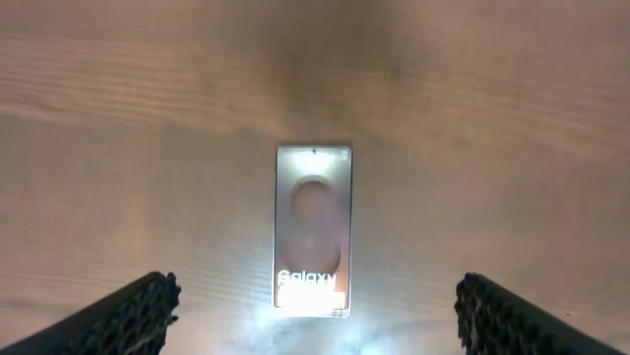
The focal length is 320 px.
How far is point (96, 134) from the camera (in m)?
0.328
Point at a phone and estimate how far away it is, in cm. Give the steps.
Location: (313, 167)
Edges: (311, 316), (314, 146)
Size in the image = √((314 - 311)² + (316 - 146)²) = 170 px
True size ≈ 17.1 cm
Depth = focal length · true size / size in the image = 320 · 17.1 / 170 = 32.2 cm
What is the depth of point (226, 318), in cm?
32.7
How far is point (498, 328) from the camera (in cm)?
7.8
